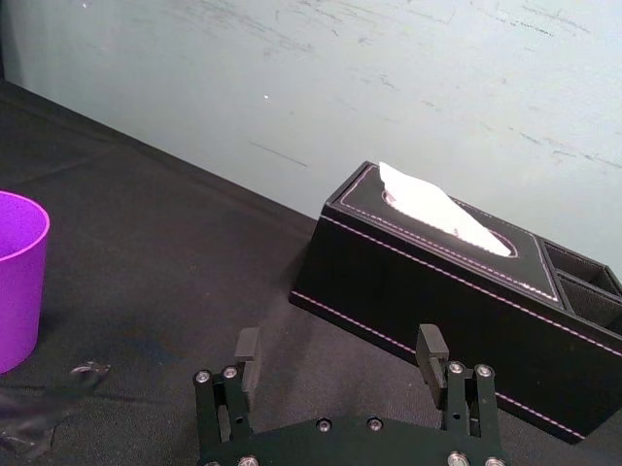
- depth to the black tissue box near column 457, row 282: 254 mm
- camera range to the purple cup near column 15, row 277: 170 mm
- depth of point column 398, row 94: 590 mm
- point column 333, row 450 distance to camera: 114 mm
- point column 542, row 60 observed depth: 510 mm
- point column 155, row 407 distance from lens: 209 mm
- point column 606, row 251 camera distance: 587 mm
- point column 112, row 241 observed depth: 308 mm
